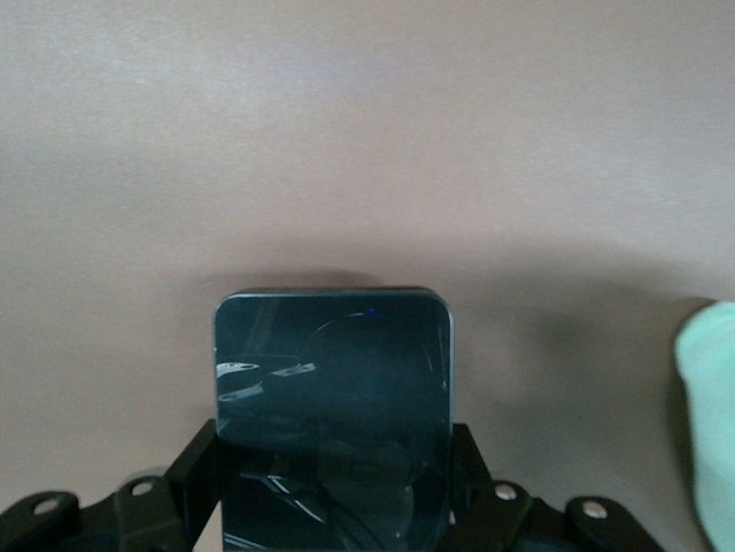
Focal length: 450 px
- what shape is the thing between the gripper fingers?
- it's a rectangle with rounded corners.
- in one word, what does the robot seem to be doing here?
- grasping
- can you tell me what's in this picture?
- a black gripper has a dark, glossy, flat-faced object between its fingers over a plain pale surface, with part of something mint green at the right edge.
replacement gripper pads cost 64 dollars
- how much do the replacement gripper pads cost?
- 64 dollars
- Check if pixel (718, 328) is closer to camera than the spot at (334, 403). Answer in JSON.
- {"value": false}
